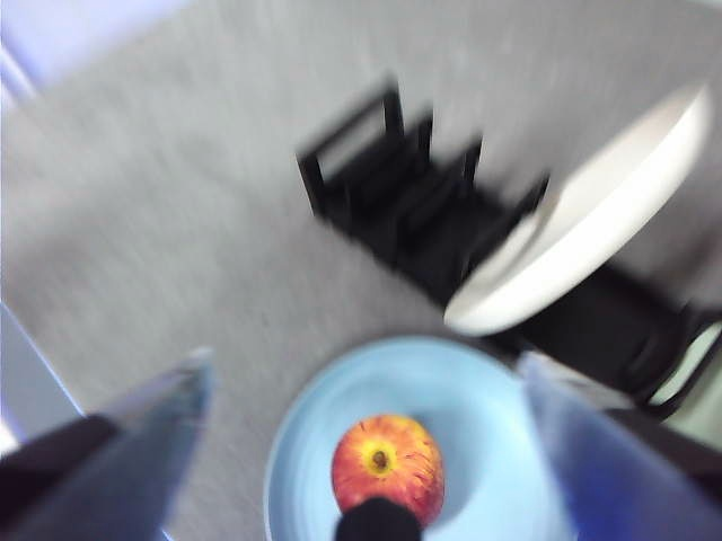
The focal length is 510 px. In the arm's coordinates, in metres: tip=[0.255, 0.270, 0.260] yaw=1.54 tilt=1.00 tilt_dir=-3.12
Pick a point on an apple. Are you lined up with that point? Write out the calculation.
Apple: at (387, 457)
Going straight down, the gripper lands at: (393, 531)
Offset right in the image ≈ -0.001 m
Offset up in the image ≈ 0.028 m
Image right, in the arm's axes = (cos(yaw), sin(yaw)) = (cos(1.54), sin(1.54)) = (0.031, 1.000)
Image up, in the arm's axes = (-sin(yaw), cos(yaw)) = (-1.000, 0.031)
Move = offset right × image right + offset up × image up = -0.001 × (0.031, 1.000) + 0.028 × (-1.000, 0.031) = (-0.028, 0.000) m
Goal = tip + move = (0.255, 0.270) + (-0.028, 0.000) = (0.227, 0.270) m
Length of the move = √((-0.028)² + 0.000²) = 0.028 m
Lined up (within 0.02 m)? 0.028 ≥ 0.02, so no
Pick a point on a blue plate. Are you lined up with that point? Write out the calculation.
Blue plate: at (442, 383)
Going straight down, the gripper lands at: (393, 531)
Offset right in the image ≈ 0.040 m
Offset up in the image ≈ 0.098 m
Image right, in the arm's axes = (cos(yaw), sin(yaw)) = (cos(1.54), sin(1.54)) = (0.031, 1.000)
Image up, in the arm's axes = (-sin(yaw), cos(yaw)) = (-1.000, 0.031)
Move = offset right × image right + offset up × image up = 0.040 × (0.031, 1.000) + 0.098 × (-1.000, 0.031) = (-0.097, 0.043) m
Goal = tip + move = (0.255, 0.270) + (-0.097, 0.043) = (0.158, 0.313) m
Length of the move = √((-0.097)² + 0.043²) = 0.106 m
Lined up (within 0.02 m)? 0.106 ≥ 0.02, so no
